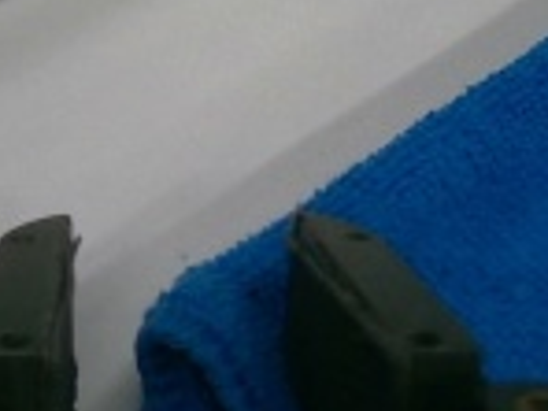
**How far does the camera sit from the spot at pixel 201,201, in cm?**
The spot at pixel 201,201 is at a depth of 13.0 cm.

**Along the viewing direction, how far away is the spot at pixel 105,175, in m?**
Measured from the camera, the spot at pixel 105,175 is 0.127 m away.

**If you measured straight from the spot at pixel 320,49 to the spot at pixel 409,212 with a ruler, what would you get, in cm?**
distance from the spot at pixel 320,49 to the spot at pixel 409,212 is roughly 5.4 cm

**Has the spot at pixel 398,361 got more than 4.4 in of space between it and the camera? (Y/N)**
N.

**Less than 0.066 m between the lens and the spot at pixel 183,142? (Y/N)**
N.

